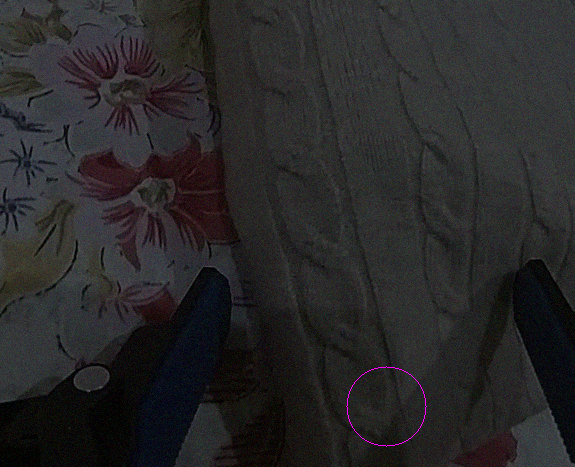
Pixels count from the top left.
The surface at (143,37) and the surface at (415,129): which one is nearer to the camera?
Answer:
the surface at (415,129)
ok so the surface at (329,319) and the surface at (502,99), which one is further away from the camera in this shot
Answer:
the surface at (502,99)
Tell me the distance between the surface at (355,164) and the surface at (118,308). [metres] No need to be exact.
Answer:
0.07 m
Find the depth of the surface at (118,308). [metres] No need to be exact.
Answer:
0.12 m
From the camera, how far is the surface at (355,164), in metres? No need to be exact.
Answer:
0.11 m
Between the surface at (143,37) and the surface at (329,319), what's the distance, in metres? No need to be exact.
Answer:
0.10 m
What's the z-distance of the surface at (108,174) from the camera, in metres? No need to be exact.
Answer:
0.13 m
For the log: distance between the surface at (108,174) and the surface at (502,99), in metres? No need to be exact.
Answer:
0.11 m
